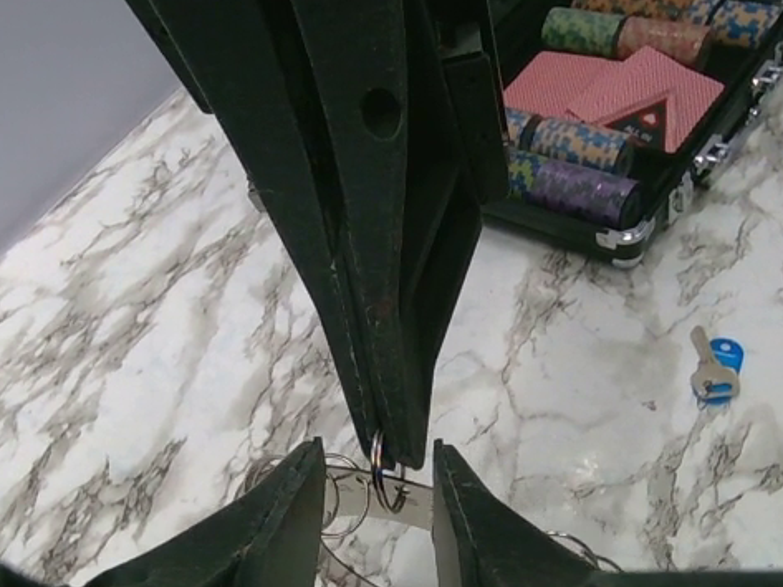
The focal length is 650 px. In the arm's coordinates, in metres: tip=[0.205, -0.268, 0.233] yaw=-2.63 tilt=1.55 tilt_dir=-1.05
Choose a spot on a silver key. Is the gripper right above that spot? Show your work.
Silver key: at (710, 376)
Going straight down, the gripper lands at: (384, 475)
Gap right in the picture ≈ 0.144 m
Gap up in the picture ≈ 0.160 m
Picture right, in the arm's axes = (cos(yaw), sin(yaw)) = (cos(-2.63), sin(-2.63)) = (-0.872, -0.490)
Picture up, in the arm's axes = (-sin(yaw), cos(yaw)) = (0.490, -0.872)
Move = gap right * picture right + gap up * picture up = 0.144 * (-0.872, -0.490) + 0.160 * (0.490, -0.872) = (-0.047, -0.210) m
Goal = tip + move = (0.205, -0.268) + (-0.047, -0.210) = (0.158, -0.478) m
Distance to move = sqrt((-0.047)^2 + (-0.210)^2) = 0.215 m
Lined up (within 0.02 m)? 0.215 >= 0.02, so no
